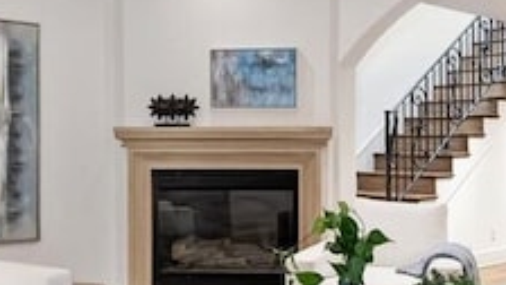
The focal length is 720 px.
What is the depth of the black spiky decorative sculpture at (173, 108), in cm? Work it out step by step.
Edges: (147, 109), (199, 109)
Physical size ≈ 38.9 cm
Apparent size = 199 − 147 = 52 px
Depth = focal length × physical size / apparent size = 720 × 38.9 / 52 = 538.6 cm
